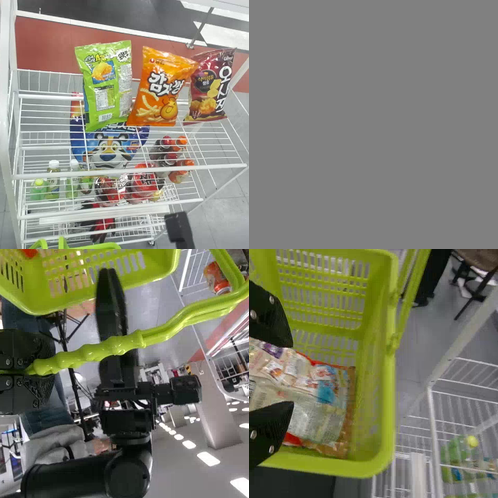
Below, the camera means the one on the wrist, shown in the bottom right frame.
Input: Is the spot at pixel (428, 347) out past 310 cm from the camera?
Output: no
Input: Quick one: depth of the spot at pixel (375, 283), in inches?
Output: 14.5
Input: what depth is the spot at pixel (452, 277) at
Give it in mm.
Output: 2447
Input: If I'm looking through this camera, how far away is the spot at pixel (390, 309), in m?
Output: 0.255
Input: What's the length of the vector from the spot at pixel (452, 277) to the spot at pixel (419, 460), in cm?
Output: 238.3
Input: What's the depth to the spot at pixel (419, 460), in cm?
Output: 69.1
